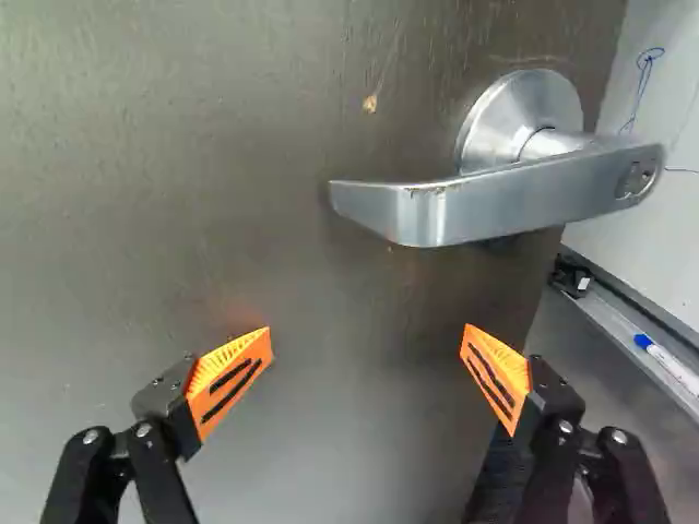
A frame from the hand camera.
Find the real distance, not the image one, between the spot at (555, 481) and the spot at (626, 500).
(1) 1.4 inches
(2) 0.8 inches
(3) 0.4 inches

2

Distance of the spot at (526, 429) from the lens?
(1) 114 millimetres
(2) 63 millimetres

1

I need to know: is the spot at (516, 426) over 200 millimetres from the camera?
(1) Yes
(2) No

2

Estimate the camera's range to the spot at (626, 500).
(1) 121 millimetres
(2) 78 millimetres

2

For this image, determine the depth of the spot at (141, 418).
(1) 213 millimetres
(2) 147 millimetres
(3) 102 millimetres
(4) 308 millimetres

3

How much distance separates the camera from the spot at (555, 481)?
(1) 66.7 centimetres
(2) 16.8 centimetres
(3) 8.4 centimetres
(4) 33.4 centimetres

3

